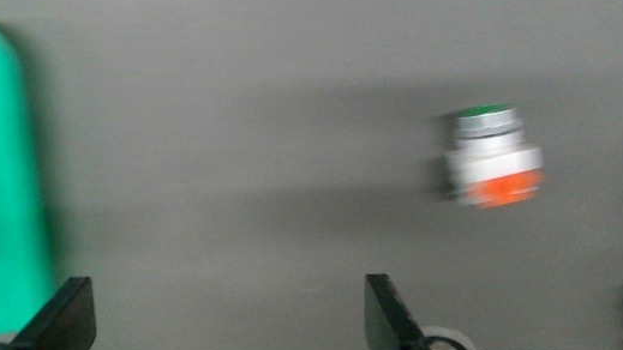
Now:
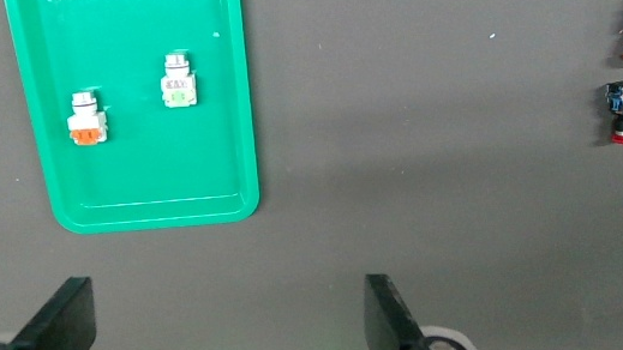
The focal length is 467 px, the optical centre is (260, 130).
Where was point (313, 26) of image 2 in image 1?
[158, 155]
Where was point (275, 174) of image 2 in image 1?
out of view
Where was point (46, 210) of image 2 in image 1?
out of view
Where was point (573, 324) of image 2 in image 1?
out of view
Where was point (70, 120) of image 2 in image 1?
out of view
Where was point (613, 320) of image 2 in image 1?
out of view
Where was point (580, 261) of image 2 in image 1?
out of view
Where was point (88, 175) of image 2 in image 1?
out of view
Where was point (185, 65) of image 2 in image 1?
out of view
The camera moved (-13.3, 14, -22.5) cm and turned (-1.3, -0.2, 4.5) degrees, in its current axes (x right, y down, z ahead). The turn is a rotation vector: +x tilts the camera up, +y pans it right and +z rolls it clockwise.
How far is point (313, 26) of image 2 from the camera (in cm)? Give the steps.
In image 1: (158, 155)
Lens distortion: small
Without the rotation = (158, 155) rotated by (1.3, 0.2, -4.5) degrees = (162, 152)
Shift in x = 162 - 313 = -151 px
Pixels from centre = 162 - 260 = -98 px
Depth = (focal length * move right - pixels from centre * move ahead) / shift = (467 * (-13.3) - (-98) * (-22.5)) / (-151) = (-6211.1 - 2205) / (-151) = -8416.1 / (-151) = 55.7 cm
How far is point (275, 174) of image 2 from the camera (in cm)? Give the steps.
In image 1: out of view, so can't triangulate
Estimated depth ≈ 60.4 cm
